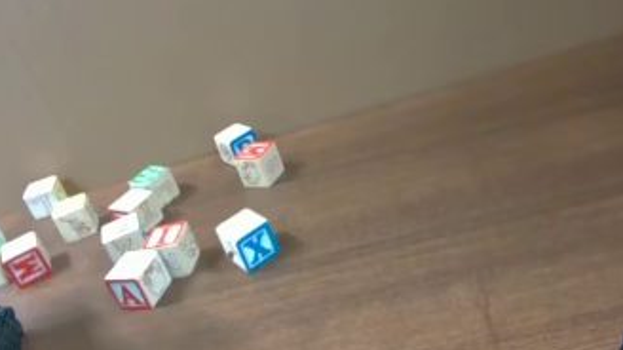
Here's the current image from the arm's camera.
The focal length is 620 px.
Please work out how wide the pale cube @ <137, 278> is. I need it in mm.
40
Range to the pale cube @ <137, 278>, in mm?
424
